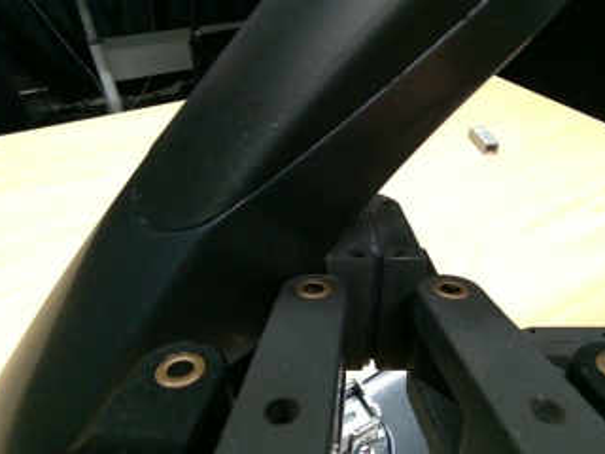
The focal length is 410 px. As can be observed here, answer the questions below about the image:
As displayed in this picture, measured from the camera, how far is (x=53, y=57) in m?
1.702

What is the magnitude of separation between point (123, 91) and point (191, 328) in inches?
78.61

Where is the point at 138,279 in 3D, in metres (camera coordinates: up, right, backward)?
(-0.010, -0.030, -0.077)

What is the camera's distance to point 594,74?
0.896 m

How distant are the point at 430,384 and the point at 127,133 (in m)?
0.398

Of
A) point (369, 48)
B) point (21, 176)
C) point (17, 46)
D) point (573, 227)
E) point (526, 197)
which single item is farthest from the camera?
point (17, 46)

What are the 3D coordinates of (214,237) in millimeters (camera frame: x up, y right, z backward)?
(-2, -15, -73)

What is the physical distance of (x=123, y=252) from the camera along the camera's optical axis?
0.081 meters

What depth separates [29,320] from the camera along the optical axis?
236mm

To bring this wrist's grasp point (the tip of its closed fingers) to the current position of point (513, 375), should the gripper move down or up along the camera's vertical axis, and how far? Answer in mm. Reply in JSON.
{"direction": "down", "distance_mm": 18}

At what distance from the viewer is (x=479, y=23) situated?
2.57 inches

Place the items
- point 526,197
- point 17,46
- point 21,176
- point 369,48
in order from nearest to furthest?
point 369,48
point 526,197
point 21,176
point 17,46

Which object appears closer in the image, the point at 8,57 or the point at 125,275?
the point at 125,275

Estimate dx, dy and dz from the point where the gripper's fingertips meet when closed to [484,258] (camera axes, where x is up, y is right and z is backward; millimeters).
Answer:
(-18, 101, -147)

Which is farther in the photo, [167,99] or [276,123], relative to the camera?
[167,99]

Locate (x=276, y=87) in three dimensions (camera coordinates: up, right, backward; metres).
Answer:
(0.024, -0.004, -0.071)

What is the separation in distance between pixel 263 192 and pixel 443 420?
4.9cm

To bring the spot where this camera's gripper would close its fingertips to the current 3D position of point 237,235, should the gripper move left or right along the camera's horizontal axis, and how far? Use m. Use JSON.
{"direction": "left", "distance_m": 0.029}

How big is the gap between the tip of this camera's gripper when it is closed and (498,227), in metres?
0.207

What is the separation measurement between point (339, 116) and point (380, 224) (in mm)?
34

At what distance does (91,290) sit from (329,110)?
5.7 centimetres

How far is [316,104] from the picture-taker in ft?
0.225

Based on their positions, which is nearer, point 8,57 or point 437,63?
point 437,63

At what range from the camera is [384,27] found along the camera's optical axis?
0.065 metres

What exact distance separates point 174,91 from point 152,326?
2.088 meters

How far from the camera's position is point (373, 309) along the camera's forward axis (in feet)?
0.275

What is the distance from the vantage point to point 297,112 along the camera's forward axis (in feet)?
0.226
